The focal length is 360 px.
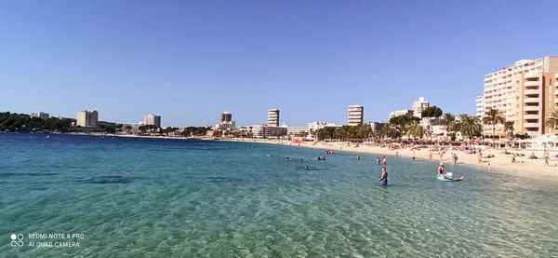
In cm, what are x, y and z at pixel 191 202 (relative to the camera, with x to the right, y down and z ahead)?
(-479, 400, 1947)

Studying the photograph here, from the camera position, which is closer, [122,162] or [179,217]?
[179,217]

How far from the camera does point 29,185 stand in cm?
2408

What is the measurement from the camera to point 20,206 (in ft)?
56.5

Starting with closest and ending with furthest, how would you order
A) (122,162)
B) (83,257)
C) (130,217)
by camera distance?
(83,257), (130,217), (122,162)

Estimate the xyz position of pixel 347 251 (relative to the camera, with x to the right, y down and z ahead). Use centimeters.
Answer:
(225, 404, 1175)

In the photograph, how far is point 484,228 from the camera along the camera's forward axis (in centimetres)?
1512

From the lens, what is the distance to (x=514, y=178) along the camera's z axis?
36.2 m

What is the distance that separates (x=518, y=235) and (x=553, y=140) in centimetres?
7215

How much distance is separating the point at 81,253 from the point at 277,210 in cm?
934

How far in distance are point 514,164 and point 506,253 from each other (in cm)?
4581

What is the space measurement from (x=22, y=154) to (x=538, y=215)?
6957cm

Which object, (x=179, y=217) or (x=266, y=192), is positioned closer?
(x=179, y=217)

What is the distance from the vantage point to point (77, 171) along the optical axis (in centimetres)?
3422

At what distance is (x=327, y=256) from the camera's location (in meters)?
11.3

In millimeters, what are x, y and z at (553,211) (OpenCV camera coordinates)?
(14742, 4440, 19172)

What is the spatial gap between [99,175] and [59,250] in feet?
72.5

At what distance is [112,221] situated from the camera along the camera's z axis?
14812mm

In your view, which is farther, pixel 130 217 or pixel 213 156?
pixel 213 156

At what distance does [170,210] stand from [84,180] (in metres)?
14.5

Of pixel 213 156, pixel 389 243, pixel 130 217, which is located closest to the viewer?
pixel 389 243

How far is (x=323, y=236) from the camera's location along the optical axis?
13531 millimetres

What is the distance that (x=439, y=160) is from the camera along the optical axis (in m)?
64.5
